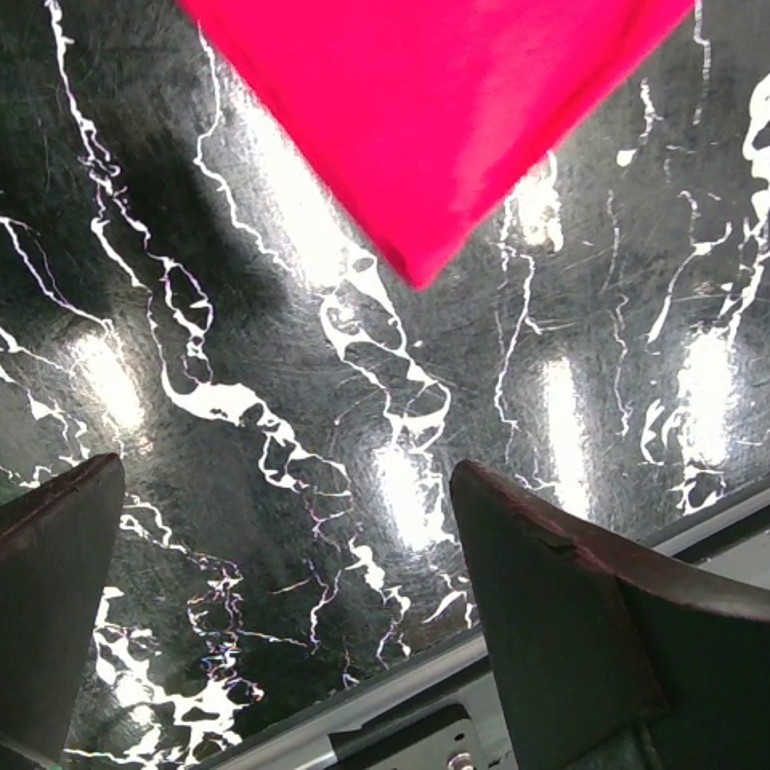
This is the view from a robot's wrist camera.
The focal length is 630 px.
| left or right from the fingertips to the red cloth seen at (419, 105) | Right |
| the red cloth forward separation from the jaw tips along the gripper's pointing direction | 9.2 cm |
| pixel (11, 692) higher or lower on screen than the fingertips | Lower |
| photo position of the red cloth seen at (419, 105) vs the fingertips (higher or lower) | Higher |
